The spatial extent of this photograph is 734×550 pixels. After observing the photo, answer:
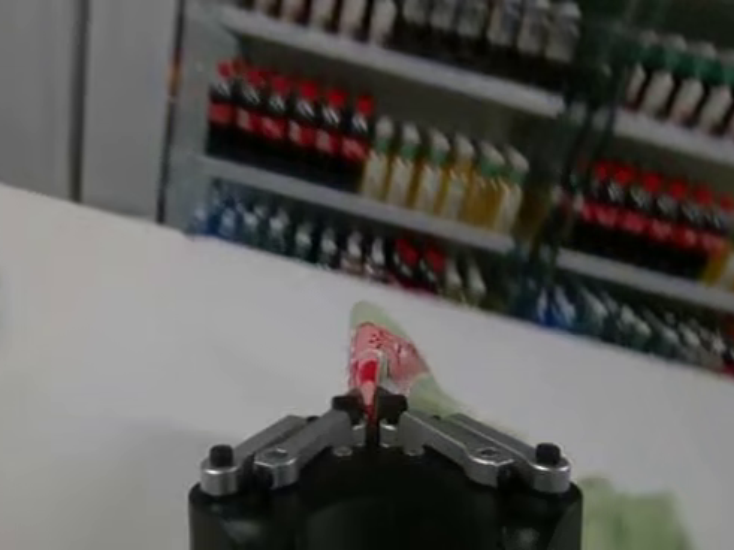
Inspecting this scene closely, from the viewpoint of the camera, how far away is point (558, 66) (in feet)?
4.027

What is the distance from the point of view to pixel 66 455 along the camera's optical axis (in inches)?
11.28

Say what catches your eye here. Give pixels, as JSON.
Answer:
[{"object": "red-and-white printed cloth", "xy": [375, 363]}]

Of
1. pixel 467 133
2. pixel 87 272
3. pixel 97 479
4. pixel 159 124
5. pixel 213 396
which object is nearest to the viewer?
pixel 97 479

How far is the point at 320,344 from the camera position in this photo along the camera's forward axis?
473mm

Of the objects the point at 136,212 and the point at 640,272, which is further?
the point at 136,212

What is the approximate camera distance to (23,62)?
1769mm

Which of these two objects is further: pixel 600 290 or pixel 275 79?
pixel 600 290

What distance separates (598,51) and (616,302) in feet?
2.352

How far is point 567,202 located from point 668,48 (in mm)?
431

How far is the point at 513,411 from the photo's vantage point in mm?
463

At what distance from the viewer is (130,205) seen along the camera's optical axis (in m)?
1.963

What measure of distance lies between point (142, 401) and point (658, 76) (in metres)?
1.349

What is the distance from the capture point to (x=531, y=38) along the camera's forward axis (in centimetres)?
119.3

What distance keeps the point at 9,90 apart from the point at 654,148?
89.53 inches

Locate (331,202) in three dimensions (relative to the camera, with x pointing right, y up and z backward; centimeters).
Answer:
(-9.6, 18.9, -129.2)

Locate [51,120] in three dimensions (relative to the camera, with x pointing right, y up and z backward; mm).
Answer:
(-1234, 604, -1854)

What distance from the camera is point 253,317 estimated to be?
1.580 ft
